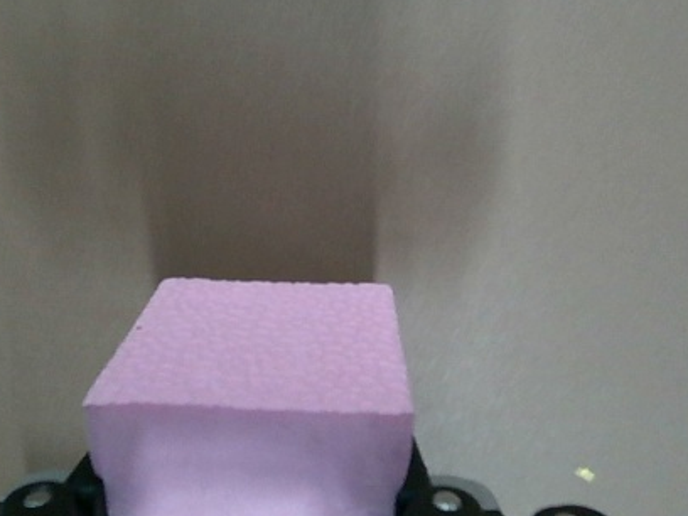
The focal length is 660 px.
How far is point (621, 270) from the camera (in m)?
0.190
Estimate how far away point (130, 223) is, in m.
0.201
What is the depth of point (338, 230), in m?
0.195
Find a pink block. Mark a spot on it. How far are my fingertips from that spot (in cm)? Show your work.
Where the fingertips would meet: at (262, 461), depth ~ 16.4 cm
Pink block: at (252, 419), depth ~ 11.6 cm
Forward = object depth - fingertip depth = 11.6 - 16.4 = -4.8 cm
Right of the fingertips ~ 0.1 cm
Down from the fingertips ~ -2.6 cm
Distance = sqrt(forward**2 + right**2 + down**2) = sqrt((-4.8)**2 + 0.1**2 + (-2.6)**2) = 5.5 cm
